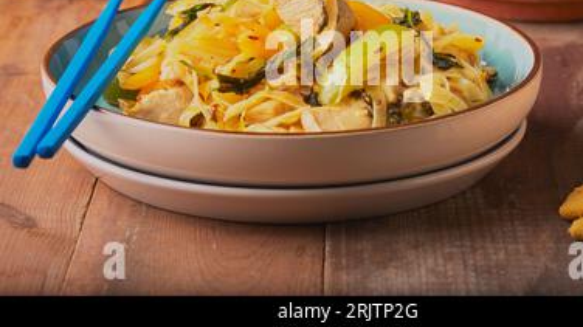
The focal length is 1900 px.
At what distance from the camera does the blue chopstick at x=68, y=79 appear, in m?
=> 0.888
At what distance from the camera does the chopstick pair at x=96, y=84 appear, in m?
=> 0.867
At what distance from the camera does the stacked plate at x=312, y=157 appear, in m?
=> 0.843
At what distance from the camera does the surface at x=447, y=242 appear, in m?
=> 0.879
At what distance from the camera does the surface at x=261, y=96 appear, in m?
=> 0.892
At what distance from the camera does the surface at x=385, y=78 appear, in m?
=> 0.890
